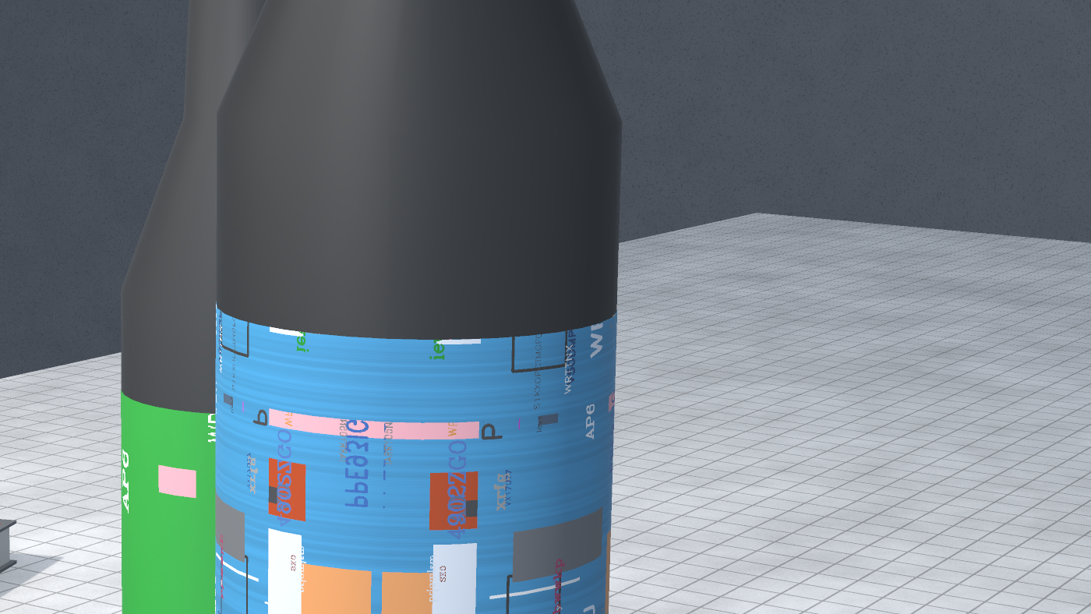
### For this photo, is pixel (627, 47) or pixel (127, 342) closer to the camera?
Pixel (127, 342)

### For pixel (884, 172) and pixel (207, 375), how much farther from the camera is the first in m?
Approximately 3.249 m

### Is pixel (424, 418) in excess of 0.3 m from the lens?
Yes

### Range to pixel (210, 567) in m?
Approximately 0.529 m

